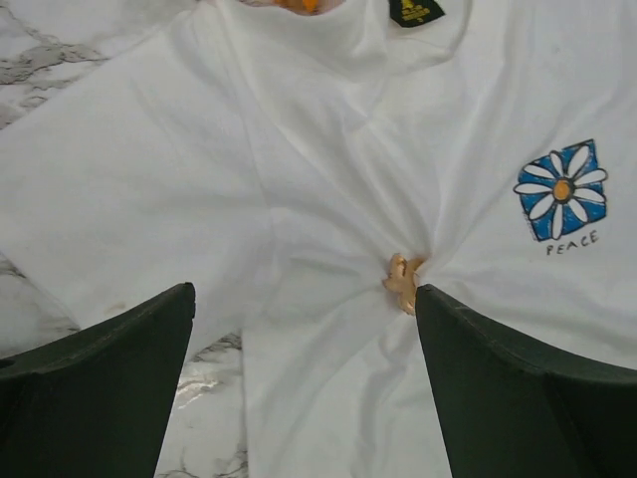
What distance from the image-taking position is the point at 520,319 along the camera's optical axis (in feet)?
1.078

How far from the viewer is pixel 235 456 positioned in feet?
0.946

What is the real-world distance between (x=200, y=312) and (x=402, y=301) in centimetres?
15.0

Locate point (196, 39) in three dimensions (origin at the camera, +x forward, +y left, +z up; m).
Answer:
(0.252, 0.081, 0.133)

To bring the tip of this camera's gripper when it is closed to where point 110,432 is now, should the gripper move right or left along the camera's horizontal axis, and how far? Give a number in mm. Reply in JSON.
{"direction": "left", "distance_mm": 43}

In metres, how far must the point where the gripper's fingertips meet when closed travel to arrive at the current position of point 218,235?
0.140

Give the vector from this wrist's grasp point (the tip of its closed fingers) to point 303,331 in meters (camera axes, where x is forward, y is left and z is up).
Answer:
(0.141, 0.007, -0.046)

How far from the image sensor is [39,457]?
6.9 cm

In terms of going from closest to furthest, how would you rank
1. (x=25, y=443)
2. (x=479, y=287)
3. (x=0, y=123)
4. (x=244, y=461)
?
(x=25, y=443) → (x=0, y=123) → (x=244, y=461) → (x=479, y=287)

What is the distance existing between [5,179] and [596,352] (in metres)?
0.483

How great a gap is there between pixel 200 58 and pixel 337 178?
12.2 cm

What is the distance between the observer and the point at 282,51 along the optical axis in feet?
0.840

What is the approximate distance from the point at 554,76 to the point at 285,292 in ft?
0.927

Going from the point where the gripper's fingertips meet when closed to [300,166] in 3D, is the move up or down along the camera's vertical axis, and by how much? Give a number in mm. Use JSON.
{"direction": "up", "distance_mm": 74}

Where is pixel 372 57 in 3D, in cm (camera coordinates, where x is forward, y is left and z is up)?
(28.1, -3.7, 13.5)

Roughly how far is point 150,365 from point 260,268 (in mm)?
169

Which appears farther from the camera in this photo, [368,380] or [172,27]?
[368,380]

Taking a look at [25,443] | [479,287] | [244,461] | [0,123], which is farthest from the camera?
[479,287]

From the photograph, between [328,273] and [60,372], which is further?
[328,273]

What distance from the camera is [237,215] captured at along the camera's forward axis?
10.76 inches

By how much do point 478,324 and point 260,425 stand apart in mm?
237

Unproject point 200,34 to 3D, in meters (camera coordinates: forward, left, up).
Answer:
(0.251, 0.078, 0.136)

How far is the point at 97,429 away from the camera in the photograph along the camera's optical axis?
0.085 metres

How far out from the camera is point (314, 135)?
0.280 meters

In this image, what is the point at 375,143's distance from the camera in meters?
0.291

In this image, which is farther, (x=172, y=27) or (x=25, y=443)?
(x=172, y=27)

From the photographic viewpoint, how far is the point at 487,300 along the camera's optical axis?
1.048 feet
